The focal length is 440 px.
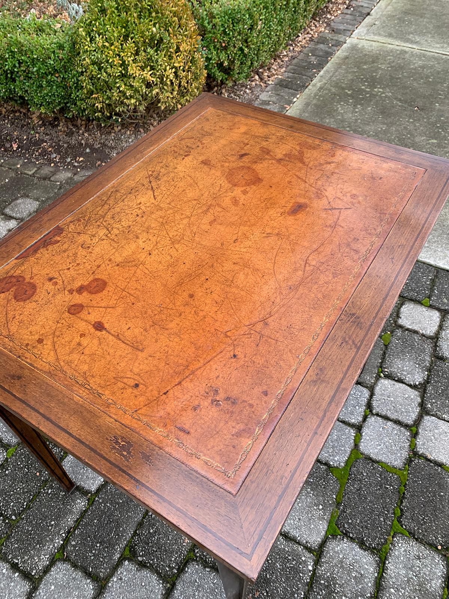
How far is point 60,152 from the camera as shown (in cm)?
399

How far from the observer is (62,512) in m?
2.03

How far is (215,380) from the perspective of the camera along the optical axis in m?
1.30

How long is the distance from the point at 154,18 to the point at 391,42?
3.09 metres

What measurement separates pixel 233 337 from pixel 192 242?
47 centimetres

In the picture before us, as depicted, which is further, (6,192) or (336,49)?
(336,49)

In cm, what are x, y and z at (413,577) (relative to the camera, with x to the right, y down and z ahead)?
(77, 114, 180)

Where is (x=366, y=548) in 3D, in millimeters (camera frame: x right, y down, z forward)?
(606, 1065, 1877)

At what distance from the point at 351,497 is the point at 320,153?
62.6 inches

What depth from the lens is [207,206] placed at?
182 cm

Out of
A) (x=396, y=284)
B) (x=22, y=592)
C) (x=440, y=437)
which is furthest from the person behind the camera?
(x=440, y=437)

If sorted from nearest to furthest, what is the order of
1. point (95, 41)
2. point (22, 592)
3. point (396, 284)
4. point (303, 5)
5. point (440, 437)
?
1. point (396, 284)
2. point (22, 592)
3. point (440, 437)
4. point (95, 41)
5. point (303, 5)

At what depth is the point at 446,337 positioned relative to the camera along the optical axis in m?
2.56

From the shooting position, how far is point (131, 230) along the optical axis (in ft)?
5.74

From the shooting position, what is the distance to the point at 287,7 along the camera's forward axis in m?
4.61

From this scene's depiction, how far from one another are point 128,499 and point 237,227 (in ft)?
4.47

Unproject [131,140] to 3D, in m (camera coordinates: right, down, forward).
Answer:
(-0.85, -1.45, 3.99)

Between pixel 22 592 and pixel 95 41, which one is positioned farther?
pixel 95 41

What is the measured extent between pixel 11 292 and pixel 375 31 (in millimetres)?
5518

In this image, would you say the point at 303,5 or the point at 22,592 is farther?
the point at 303,5

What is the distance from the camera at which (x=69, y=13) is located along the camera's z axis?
4055 mm

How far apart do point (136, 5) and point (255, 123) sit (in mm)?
1953

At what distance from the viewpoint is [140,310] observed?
148 centimetres
